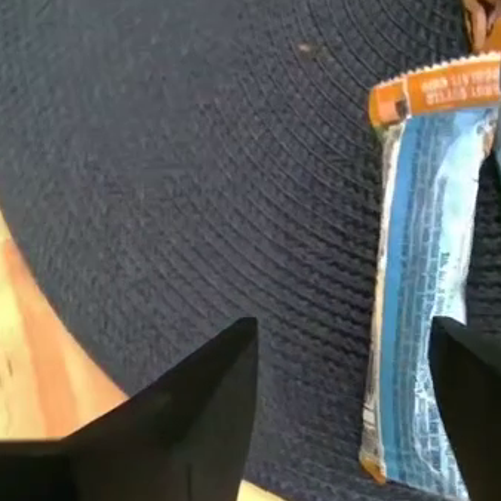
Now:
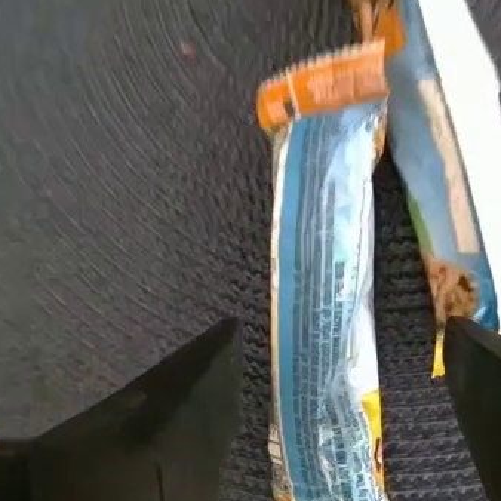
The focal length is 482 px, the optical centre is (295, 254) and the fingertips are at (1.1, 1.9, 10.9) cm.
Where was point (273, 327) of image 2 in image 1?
[377, 306]
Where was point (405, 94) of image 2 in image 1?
out of view
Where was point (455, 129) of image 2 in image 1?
out of view
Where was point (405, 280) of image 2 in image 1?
[495, 273]
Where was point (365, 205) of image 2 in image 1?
[472, 202]
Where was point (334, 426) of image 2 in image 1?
[430, 398]
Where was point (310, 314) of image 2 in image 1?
[415, 298]
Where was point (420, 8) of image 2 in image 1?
out of view
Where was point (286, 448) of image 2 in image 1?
[381, 415]
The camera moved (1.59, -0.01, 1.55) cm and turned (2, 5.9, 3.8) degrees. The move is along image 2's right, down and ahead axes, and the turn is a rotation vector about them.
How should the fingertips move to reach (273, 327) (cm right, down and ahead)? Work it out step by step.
Same point in image 1: (377, 306)
Lens distortion: small
Without the rotation = (377, 306) rotated by (-2, -5.9, -3.8) degrees = (331, 318)
Disparity in x = 331 - 273 = 58 px
Pixels from centre = 331 - 295 = 36 px
Depth = (focal length × move right - pixels from centre × move ahead) / disparity = (482 × 1.59 - 36 × 1.55) / 58 = (766.38 - 55.8) / 58 = 710.58 / 58 = 12.3 cm
Right of the camera = (x - centre x) × depth / focal length = (273 - 295) × 12.3 / 482 = -0.6 cm
Down from the camera = (y - centre y) × depth / focal length = (327 - 254) × 12.3 / 482 = 1.9 cm
From the fingertips = (right, down, depth) - fingertips = (-0.6, 1.9, 12.3) - (1.1, 1.9, 10.9) = (-1.7, 0.0, 1.4) cm
If I closed now, would that point be between the fingertips? maybe
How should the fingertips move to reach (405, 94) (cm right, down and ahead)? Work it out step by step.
Same point in image 1: out of view, so can't triangulate
Estimated depth ≈ 12.0 cm
Right of the camera = (x - centre x) × depth / focal length = (405 - 295) × 12.0 / 482 = 2.7 cm
Down from the camera = (y - centre y) × depth / focal length = (94 - 254) × 12.0 / 482 = -4.0 cm
From the fingertips = (right, down, depth) - fingertips = (2.7, -4.0, 12.0) - (1.1, 1.9, 10.9) = (1.6, -5.9, 1.1) cm
If I closed now, would that point be between the fingertips? no
